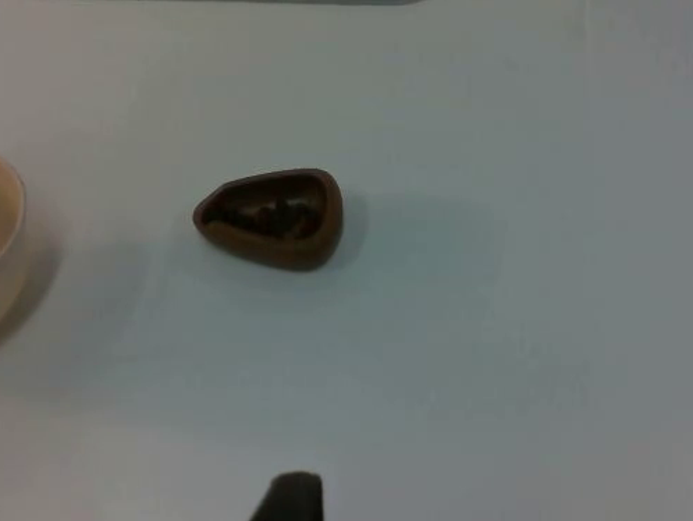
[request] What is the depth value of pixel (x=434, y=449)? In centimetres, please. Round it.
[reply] 44 cm
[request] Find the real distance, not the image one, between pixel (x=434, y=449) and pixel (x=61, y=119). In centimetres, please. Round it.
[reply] 39 cm
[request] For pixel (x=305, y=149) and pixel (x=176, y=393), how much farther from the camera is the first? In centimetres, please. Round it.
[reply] 14 cm
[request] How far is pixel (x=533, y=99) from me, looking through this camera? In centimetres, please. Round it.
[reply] 63 cm
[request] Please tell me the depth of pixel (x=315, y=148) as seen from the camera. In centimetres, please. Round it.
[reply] 61 cm
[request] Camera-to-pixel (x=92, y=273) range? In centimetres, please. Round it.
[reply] 54 cm
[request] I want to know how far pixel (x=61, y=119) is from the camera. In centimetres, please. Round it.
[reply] 65 cm
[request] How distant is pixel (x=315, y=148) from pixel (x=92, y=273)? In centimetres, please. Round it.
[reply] 18 cm
